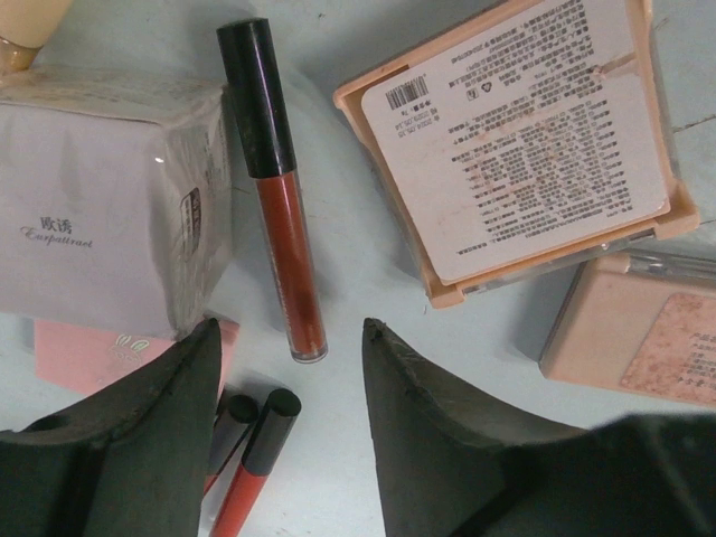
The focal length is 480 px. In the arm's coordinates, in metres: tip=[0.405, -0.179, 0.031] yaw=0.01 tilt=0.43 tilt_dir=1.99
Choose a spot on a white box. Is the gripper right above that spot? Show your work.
White box: at (77, 153)
Where the gripper would land: (293, 318)
Error right in the picture ≈ -0.038 m
Error up in the picture ≈ 0.061 m
Picture right, in the arm's axes = (cos(yaw), sin(yaw)) = (cos(0.01), sin(0.01)) = (1.000, 0.010)
Picture up, in the arm's axes = (-sin(yaw), cos(yaw)) = (-0.010, 1.000)
Move = error right * picture right + error up * picture up = -0.038 * (1.000, 0.010) + 0.061 * (-0.010, 1.000) = (-0.039, 0.061) m
New position = tip + move = (0.405, -0.179) + (-0.039, 0.061) = (0.366, -0.118) m
Distance to move = sqrt((-0.039)^2 + 0.061^2) = 0.072 m
Lined up (within 0.02 m)? 0.072 >= 0.02, so no
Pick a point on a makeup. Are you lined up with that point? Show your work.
Makeup: at (255, 92)
Where the gripper would land: (293, 318)
Error right in the picture ≈ -0.008 m
Error up in the picture ≈ 0.069 m
Picture right, in the arm's axes = (cos(yaw), sin(yaw)) = (cos(0.01), sin(0.01)) = (1.000, 0.010)
Picture up, in the arm's axes = (-sin(yaw), cos(yaw)) = (-0.010, 1.000)
Move = error right * picture right + error up * picture up = -0.008 * (1.000, 0.010) + 0.069 * (-0.010, 1.000) = (-0.009, 0.069) m
New position = tip + move = (0.405, -0.179) + (-0.009, 0.069) = (0.396, -0.110) m
Distance to move = sqrt((-0.009)^2 + 0.069^2) = 0.070 m
Lined up (within 0.02 m)? 0.070 >= 0.02, so no
